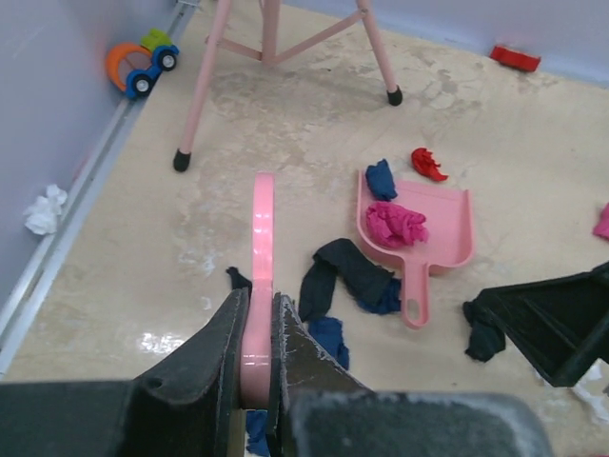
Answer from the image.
Q: Based on the image, is the white wad at pixel (44, 210) more than 16mm across? True or false?
A: True
Q: From the camera's point of view, does the pink brush at pixel (263, 233) need to move closer or farther to get to the white wad at pixel (44, 210)?
A: Farther
Q: Toward which side of the frame must the pink brush at pixel (263, 233) be moved to get to the white wad at pixel (44, 210)? Say left or right.
A: Left
